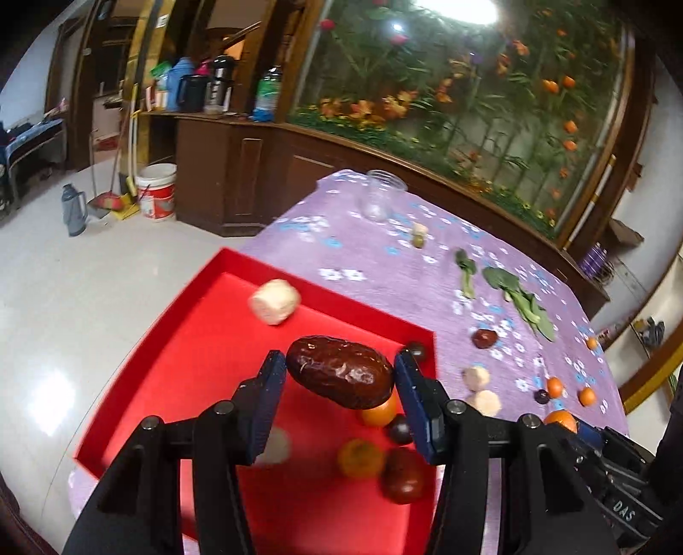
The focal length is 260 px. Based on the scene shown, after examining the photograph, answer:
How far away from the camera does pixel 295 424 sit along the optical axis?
0.180 metres

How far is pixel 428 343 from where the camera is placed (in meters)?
0.254

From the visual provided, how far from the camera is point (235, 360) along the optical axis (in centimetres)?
19.8

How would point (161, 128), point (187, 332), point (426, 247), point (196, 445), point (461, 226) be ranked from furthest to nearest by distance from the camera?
point (161, 128) → point (461, 226) → point (426, 247) → point (187, 332) → point (196, 445)

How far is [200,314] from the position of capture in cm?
21.4

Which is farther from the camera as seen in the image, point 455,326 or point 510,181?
point 510,181

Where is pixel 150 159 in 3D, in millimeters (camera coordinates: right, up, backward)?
(-1378, 928, -1360)

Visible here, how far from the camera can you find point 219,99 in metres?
1.185

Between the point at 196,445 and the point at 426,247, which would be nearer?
the point at 196,445

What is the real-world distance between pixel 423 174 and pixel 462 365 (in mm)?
1141

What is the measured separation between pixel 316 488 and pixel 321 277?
0.239m

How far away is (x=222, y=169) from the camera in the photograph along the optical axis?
1231 mm

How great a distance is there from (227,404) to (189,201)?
171.2 centimetres

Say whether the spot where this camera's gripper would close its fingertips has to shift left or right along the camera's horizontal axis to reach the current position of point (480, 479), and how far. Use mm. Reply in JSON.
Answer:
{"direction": "right", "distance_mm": 34}

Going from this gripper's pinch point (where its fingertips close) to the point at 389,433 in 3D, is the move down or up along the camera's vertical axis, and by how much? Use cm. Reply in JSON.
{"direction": "down", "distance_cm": 8.1}

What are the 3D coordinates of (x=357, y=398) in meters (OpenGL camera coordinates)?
(0.008, -0.049, -0.108)

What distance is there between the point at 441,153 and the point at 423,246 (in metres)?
1.013

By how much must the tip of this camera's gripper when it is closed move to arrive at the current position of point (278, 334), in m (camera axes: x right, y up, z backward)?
(-0.057, -0.008, -0.102)

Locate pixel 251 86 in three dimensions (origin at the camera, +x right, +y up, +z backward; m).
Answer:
(-0.481, 1.087, -1.046)

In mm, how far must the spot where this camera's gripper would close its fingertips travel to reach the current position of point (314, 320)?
130

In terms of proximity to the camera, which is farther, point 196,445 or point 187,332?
point 187,332

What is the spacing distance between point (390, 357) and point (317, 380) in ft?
0.539

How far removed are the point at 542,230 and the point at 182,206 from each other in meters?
2.254

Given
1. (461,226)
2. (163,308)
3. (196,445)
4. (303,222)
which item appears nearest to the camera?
(196,445)

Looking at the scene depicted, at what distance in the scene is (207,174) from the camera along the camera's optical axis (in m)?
1.264

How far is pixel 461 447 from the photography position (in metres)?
0.056

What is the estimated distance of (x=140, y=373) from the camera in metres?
0.143
